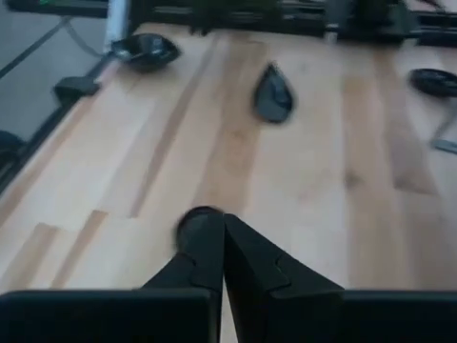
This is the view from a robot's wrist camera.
Side to side, the width of the glossy black teardrop plate located at x=273, y=96 is about 0.05 m.
